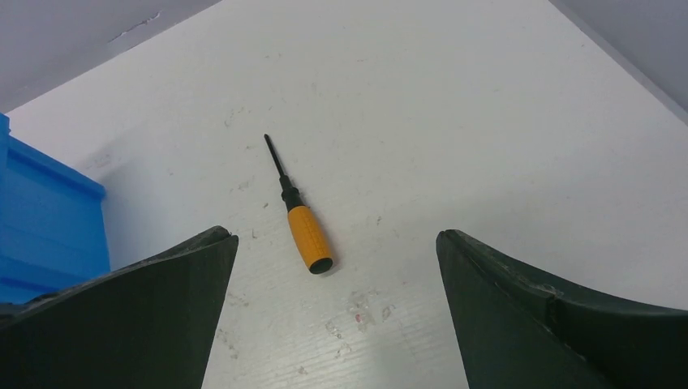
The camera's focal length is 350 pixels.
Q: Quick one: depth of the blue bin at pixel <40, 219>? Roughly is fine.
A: 0.29 metres
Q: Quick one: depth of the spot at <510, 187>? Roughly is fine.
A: 0.25 metres
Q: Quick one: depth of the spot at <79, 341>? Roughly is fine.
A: 0.06 metres
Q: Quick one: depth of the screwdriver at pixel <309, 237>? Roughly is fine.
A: 0.26 metres
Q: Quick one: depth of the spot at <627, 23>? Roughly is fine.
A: 0.30 metres
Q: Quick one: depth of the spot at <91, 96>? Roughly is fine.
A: 0.50 metres
